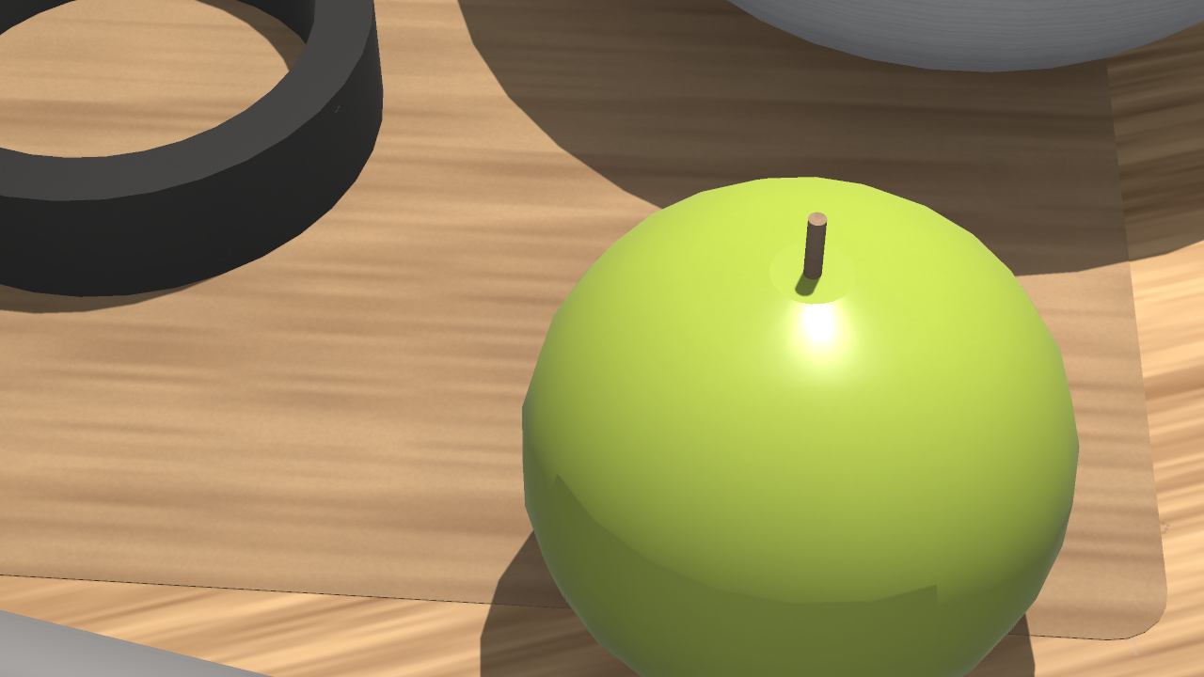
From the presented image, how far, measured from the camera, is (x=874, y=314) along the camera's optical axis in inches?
11.60

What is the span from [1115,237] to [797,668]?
14.3 cm

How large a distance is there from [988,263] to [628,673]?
0.086 meters

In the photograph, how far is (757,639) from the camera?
0.967 ft

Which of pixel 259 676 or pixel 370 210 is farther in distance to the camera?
pixel 370 210

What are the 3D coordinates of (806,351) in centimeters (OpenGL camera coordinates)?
(2.7, -0.2, -29.1)

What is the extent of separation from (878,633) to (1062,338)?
11.3cm

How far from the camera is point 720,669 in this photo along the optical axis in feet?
0.988

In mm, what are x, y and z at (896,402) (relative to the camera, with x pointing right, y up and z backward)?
(38, -8, -289)

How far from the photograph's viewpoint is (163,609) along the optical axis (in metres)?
0.353

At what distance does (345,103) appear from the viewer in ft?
1.324

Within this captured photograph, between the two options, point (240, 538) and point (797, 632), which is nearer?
point (797, 632)

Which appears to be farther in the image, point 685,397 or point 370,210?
point 370,210

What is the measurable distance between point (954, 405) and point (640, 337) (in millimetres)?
43

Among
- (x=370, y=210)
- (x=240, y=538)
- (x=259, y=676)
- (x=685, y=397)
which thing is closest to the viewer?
(x=685, y=397)

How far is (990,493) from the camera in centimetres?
29.4

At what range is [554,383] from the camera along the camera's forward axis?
310 millimetres

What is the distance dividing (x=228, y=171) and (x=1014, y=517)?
159 mm

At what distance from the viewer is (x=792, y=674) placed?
29.8 cm

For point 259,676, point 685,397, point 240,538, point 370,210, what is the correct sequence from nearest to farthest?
point 685,397
point 259,676
point 240,538
point 370,210

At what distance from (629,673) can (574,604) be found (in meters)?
0.032

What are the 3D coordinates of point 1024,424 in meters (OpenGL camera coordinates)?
(0.057, -0.012, -0.298)

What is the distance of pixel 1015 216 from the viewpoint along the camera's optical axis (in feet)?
1.347
